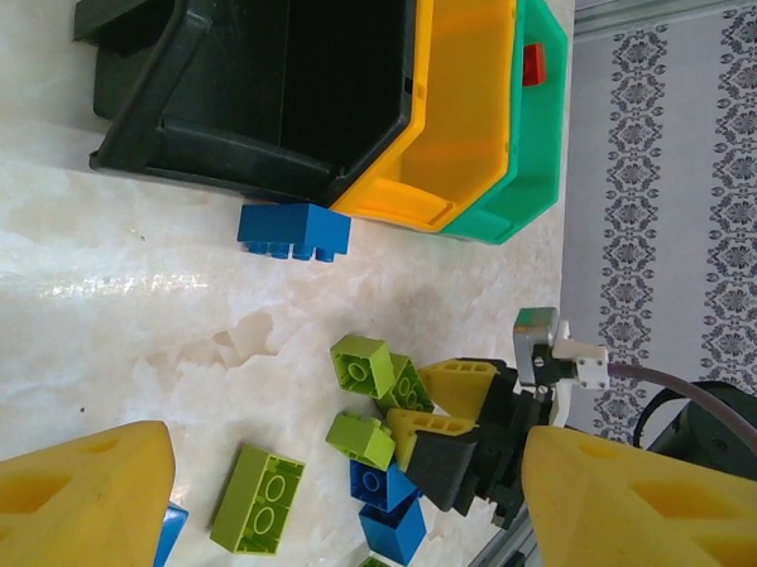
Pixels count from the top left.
Looking at the image, the black bin at (157, 105) is positioned relative to the blue brick at (292, 229) in this vertical direction: up.
With the black bin at (157, 105) as reference, camera depth of the blue brick at (292, 229): farther.
The horizontal direction the black bin at (157, 105) must move in the image to reach the blue brick at (292, 229) is right.
